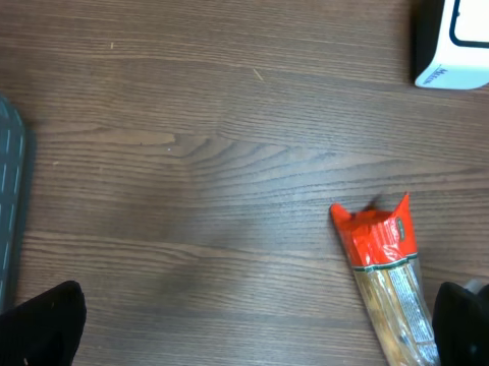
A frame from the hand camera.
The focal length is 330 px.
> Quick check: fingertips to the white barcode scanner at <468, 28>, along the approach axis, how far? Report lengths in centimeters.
Approx. 31.2 cm
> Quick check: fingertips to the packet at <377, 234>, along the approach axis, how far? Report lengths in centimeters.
Approx. 21.4 cm
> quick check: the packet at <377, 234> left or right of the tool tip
Right
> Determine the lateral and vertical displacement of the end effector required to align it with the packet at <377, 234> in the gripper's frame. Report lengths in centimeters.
Right: 12.6 cm, then down: 12.5 cm
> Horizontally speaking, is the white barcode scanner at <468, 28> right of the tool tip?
Yes
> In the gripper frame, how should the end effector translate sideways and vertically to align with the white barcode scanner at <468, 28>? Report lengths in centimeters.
Right: 22.4 cm, then up: 6.8 cm
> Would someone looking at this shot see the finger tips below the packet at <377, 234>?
Yes
